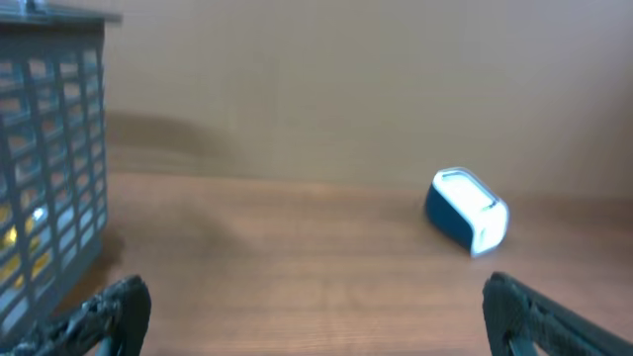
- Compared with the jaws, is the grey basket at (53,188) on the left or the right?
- left
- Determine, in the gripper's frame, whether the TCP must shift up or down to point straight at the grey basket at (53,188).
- down
